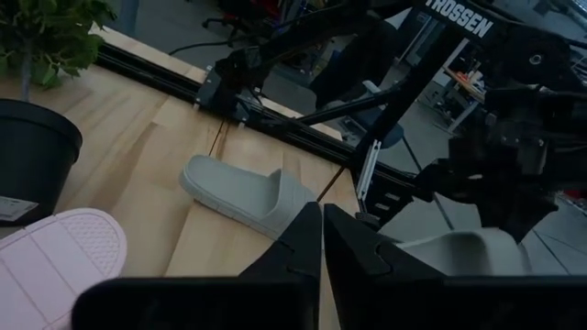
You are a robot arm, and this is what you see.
The fingertips would draw level with the small black plant pot at pixel 39,134 after a forward move of 8 in.
The Euclidean distance from the gripper fingertips to the grey slide at pixel 260,200 is 13 in.
The left/right displacement of the small black plant pot at pixel 39,134 relative to the tool tip is 11 in to the left.
